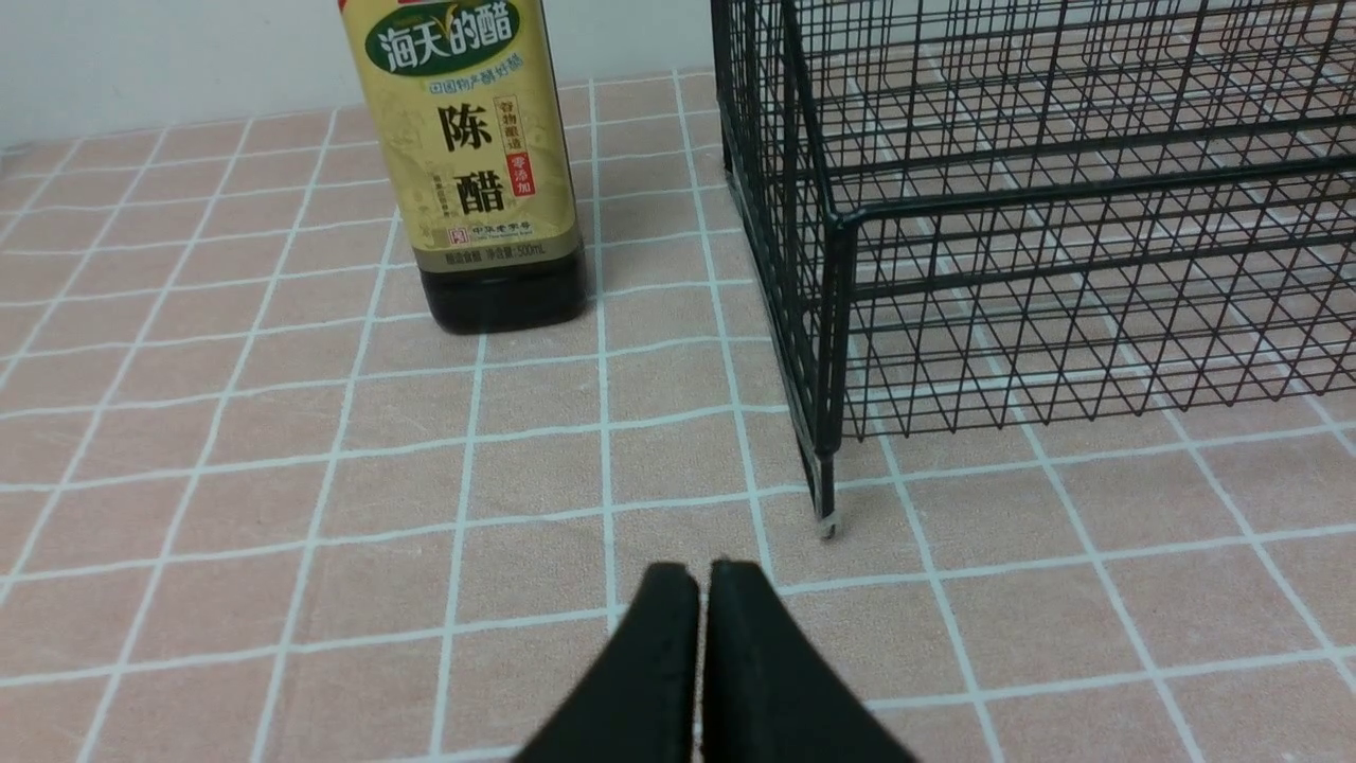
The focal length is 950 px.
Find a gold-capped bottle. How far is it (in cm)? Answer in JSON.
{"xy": [453, 56], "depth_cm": 29.8}
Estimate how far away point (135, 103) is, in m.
0.541
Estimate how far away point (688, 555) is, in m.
0.285
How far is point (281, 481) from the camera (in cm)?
31.9
